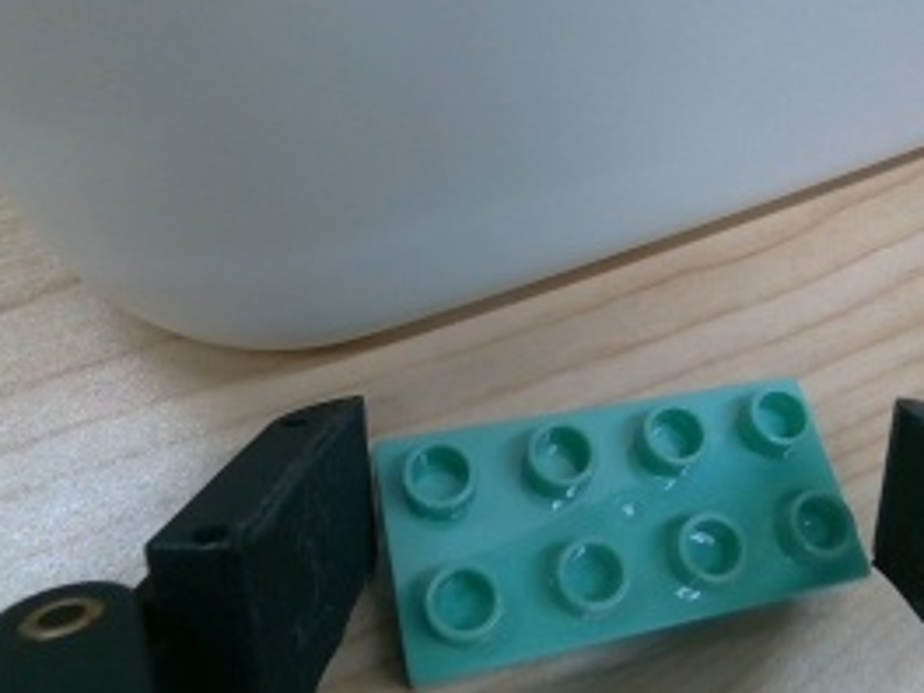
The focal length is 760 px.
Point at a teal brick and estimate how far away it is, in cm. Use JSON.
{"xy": [593, 526], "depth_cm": 10.1}
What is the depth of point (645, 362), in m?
0.124
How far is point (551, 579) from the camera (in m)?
0.095
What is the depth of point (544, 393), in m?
0.119
